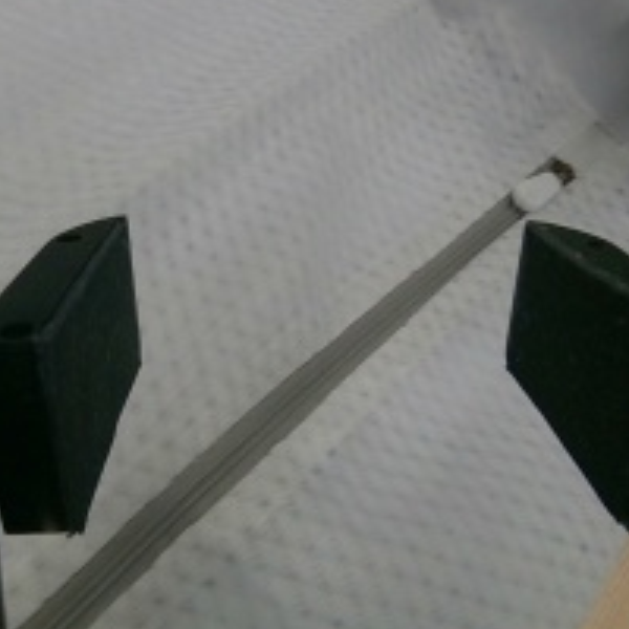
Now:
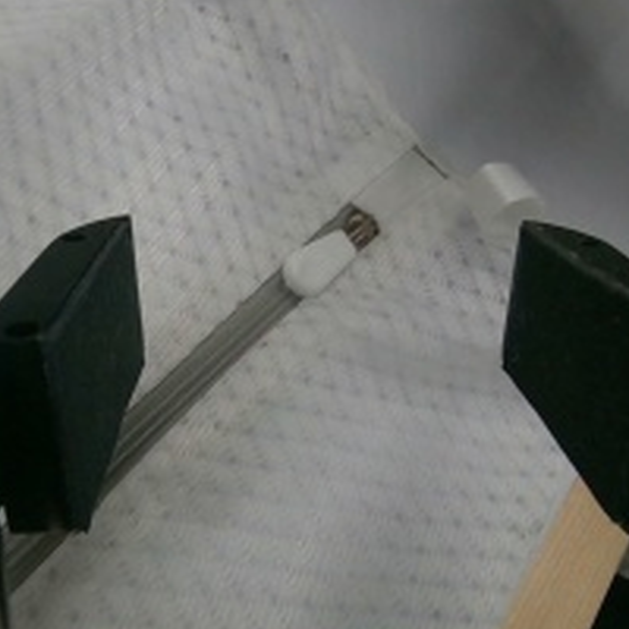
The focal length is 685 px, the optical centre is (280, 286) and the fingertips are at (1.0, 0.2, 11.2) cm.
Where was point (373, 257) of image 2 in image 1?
[573, 192]
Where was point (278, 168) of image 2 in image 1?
[502, 131]
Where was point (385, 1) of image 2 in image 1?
[570, 24]
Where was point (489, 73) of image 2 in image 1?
out of view
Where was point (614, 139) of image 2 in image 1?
out of view
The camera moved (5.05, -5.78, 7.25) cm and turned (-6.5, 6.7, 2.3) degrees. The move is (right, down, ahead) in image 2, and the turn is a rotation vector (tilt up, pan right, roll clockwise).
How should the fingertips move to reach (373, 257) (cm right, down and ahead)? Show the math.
Same point in image 1: (573, 192)
Lens distortion: small
Without the rotation = (573, 192) rotated by (6.5, -6.7, -2.3) degrees = (482, 107)
Disparity in y = 107 - 257 = -150 px
Pixels from centre = 107 - 286 = -179 px
Depth = (focal length * move down - pixels from centre * move ahead) / disparity = (685 * (-5.78) - (-179) * 7.25) / (-150) = (-3959.3 - (-1297.75)) / (-150) = -2661.55 / (-150) = 17.7 cm
Right of the camera = (x - centre x) * depth / focal length = (373 - 280) * 17.7 / 685 = 2.4 cm
Down from the camera = (y - centre y) * depth / focal length = (257 - 286) * 17.7 / 685 = -0.7 cm
Offset = (right, down, depth) - fingertips = (2.4, -0.7, 17.7) - (1.0, 0.2, 11.2) = (1.4, -0.9, 6.5) cm
Would closing now pinch that exact spot? no
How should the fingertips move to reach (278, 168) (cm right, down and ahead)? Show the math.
Same point in image 1: (502, 131)
Lens distortion: small
Without the rotation = (502, 131) rotated by (6.5, -6.7, -2.3) degrees = (414, 45)
Disparity in x = 414 - 278 = 136 px
Pixels from centre = 414 - 280 = 134 px
Depth = (focal length * move right - pixels from centre * move ahead) / disparity = (685 * 5.05 - 134 * 7.25) / 136 = (3459.25 - 971.5) / 136 = 2487.75 / 136 = 18.3 cm
Right of the camera = (x - centre x) * depth / focal length = (278 - 280) * 18.3 / 685 = -0.1 cm
Down from the camera = (y - centre y) * depth / focal length = (168 - 286) * 18.3 / 685 = -3.2 cm
Offset = (right, down, depth) - fingertips = (-0.1, -3.2, 18.3) - (1.0, 0.2, 11.2) = (-1.1, -3.4, 7.1) cm
Would closing now pinch that exact spot? no
